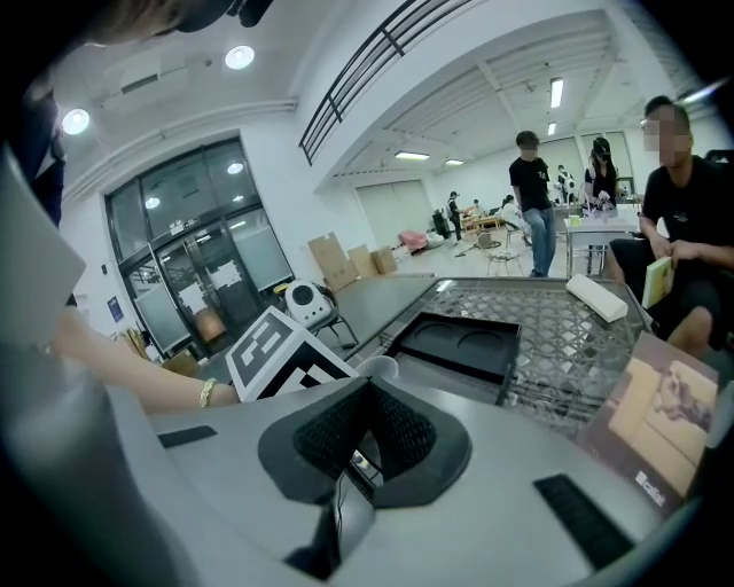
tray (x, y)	(459, 338)
